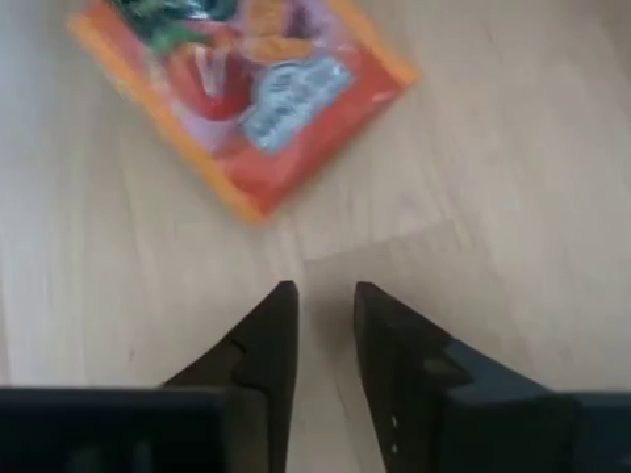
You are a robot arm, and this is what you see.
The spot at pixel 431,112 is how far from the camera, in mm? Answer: 120 mm
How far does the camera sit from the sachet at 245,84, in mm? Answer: 109 mm
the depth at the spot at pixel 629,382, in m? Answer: 0.102 m
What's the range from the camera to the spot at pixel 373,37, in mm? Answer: 117 mm
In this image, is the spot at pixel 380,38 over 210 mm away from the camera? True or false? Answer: false
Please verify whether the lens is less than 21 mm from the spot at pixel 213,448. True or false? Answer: false
